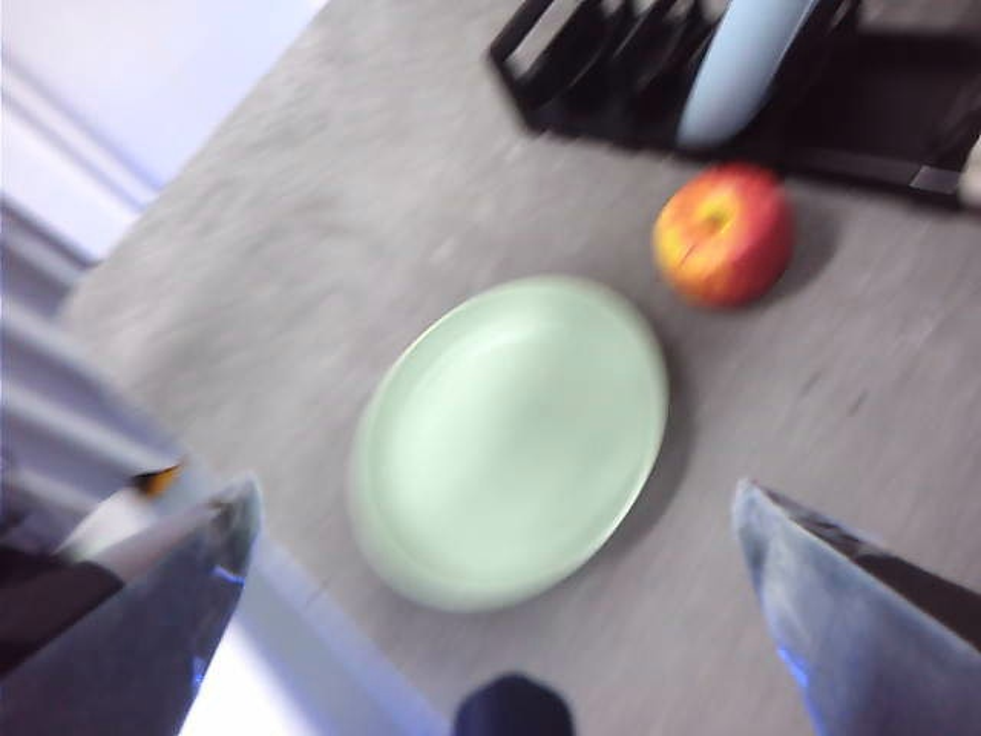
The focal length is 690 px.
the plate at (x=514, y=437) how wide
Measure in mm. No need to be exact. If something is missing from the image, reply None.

230

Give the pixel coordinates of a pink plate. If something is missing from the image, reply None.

None

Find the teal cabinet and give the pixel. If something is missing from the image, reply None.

None

